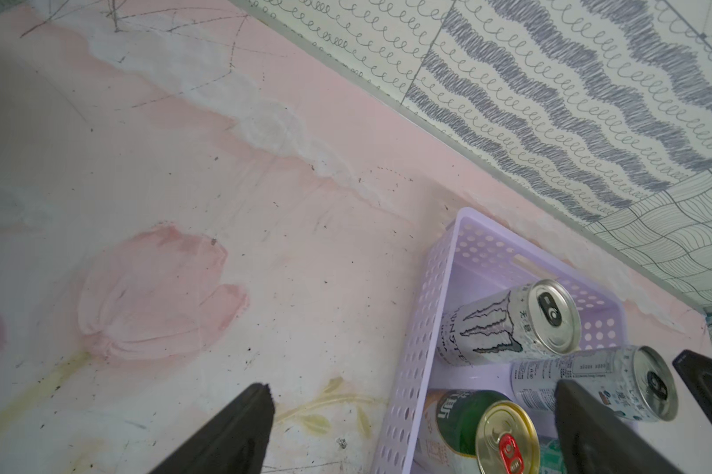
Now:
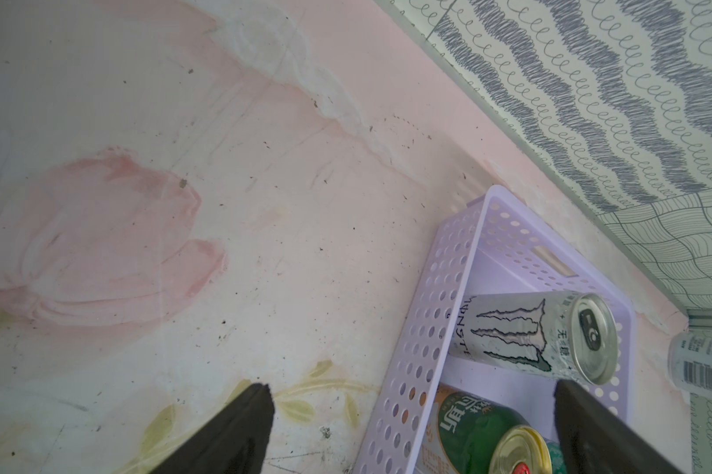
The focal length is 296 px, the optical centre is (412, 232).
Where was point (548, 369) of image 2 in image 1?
[520, 349]
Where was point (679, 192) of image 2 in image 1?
[649, 192]
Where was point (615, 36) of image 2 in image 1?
[549, 76]
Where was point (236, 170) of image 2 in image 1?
[253, 226]
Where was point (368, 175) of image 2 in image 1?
[360, 217]
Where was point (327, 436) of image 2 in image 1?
[343, 447]
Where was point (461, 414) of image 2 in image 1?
[454, 402]
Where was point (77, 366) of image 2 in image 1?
[138, 391]
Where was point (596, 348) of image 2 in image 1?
[557, 324]
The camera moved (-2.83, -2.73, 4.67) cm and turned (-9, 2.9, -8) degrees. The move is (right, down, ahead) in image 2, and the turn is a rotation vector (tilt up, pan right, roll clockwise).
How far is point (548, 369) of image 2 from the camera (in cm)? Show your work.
Match in image 1: (520, 349)
Lens distortion: small, but non-square pixels can throw off triangulation
Estimated depth ≈ 19.4 cm
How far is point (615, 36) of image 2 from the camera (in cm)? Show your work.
Match in image 1: (549, 76)
Lens distortion: small, but non-square pixels can throw off triangulation
Estimated depth ≈ 31.6 cm
